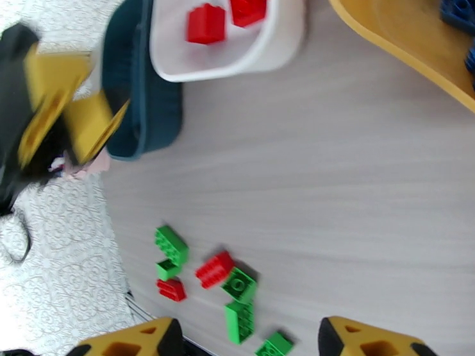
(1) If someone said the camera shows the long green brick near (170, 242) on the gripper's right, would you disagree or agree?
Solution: disagree
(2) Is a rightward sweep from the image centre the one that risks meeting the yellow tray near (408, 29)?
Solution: yes
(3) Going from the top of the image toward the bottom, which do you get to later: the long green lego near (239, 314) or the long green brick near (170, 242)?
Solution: the long green lego
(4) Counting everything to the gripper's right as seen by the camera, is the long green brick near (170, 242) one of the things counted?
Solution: no
